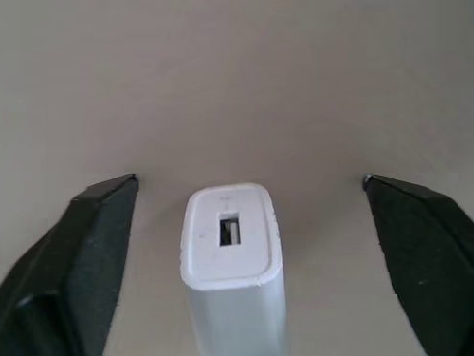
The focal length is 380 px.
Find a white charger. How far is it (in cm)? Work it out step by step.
Location: (232, 278)
Opposite edges: (188, 290), (283, 281)
Apparent span = √((283 - 188)² + (290 - 281)²) = 95 px
Actual span ≈ 2.1 cm
Depth = focal length × actual span / apparent span = 380 × 2.1 / 95 = 8.4 cm
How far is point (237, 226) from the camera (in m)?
0.094
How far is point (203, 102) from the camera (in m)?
0.100
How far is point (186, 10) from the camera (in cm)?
9.1
